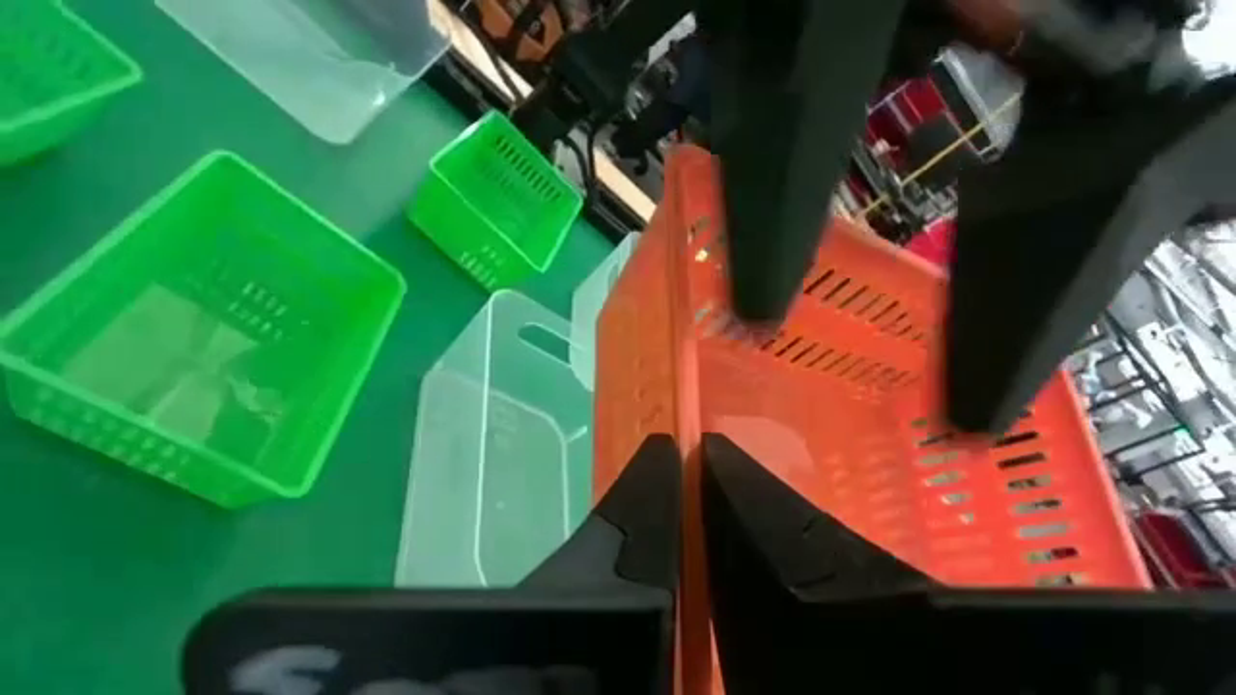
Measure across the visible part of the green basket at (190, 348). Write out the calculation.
True span ≈ 14.6 cm
Opposite edges: (127, 464), (267, 178)
Span in the image = √((267 − 127)² + (464 − 178)²) = 318 px
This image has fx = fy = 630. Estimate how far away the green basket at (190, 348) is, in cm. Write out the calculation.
Distance = focal length × true span / span in the image = 630 × 14.6 / 318 = 28.9 cm
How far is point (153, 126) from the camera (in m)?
0.340
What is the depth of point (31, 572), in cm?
21.5
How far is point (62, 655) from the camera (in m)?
0.210
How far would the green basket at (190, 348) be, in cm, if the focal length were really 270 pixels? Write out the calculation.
Distance = focal length × true span / span in the image = 270 × 14.6 / 318 = 12.4 cm
